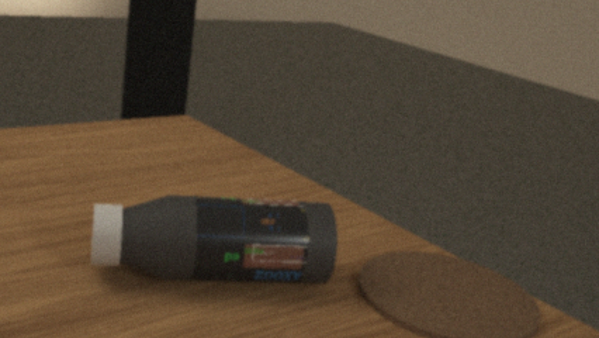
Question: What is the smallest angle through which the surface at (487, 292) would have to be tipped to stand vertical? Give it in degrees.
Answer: 90°

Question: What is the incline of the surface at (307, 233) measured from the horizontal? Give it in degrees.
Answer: 52°

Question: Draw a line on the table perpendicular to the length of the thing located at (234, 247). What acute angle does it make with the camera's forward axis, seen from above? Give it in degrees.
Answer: 14°

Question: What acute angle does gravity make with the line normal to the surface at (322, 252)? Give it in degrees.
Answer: 78°

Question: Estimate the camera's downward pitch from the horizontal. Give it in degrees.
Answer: 19°

